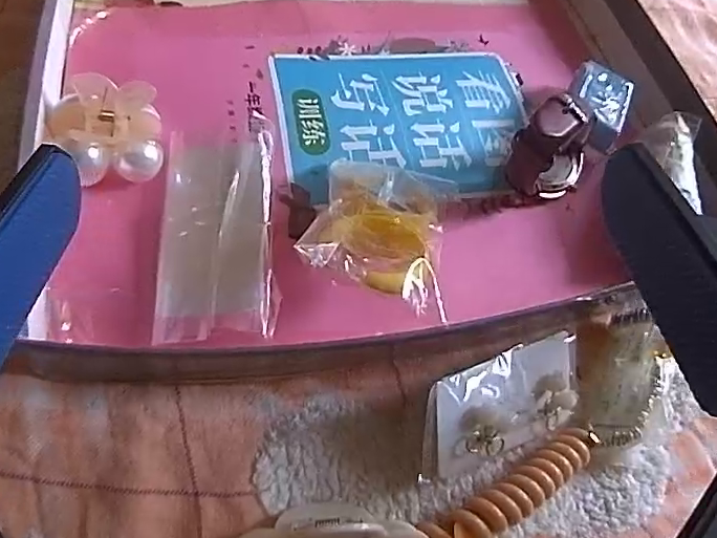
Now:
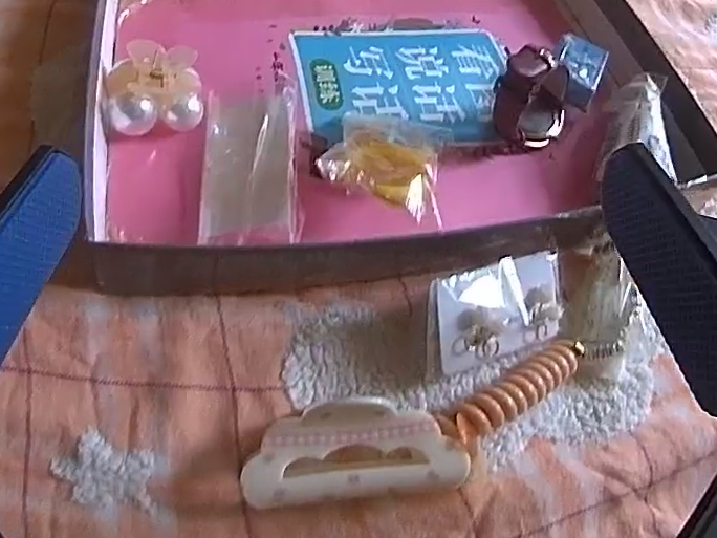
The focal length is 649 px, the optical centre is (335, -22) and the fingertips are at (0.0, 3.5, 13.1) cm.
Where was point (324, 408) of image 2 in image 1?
[301, 530]
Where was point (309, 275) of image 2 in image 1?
[285, 363]
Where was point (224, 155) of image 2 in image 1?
[188, 214]
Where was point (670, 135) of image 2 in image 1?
[701, 187]
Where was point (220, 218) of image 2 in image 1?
[180, 296]
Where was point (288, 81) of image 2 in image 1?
[265, 121]
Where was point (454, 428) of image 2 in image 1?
out of view
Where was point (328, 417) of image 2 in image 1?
out of view
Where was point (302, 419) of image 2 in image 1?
[275, 535]
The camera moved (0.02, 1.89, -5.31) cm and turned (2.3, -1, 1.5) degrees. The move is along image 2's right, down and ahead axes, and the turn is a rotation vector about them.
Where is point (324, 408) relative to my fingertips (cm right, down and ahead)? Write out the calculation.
Match in image 1: (301, 530)
Lens distortion: too large to triangulate
Depth ≈ 17.7 cm
Right of the camera ≈ -0.4 cm
Down from the camera ≈ 14.0 cm
From the fingertips = (right, down, depth) − fingertips = (-0.4, 14.0, 17.7) − (0.0, 3.5, 13.1) = (-0.4, 10.5, 4.6) cm
Between the fingers? no
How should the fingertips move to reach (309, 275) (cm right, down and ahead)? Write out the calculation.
Match in image 1: (285, 363)
Lens distortion: too large to triangulate
Depth ≈ 22.6 cm
Right of the camera ≈ -1.0 cm
Down from the camera ≈ 11.2 cm
From the fingertips = (right, down, depth) − fingertips = (-1.0, 11.2, 22.6) − (0.0, 3.5, 13.1) = (-1.0, 7.7, 9.5) cm
Between the fingers? no
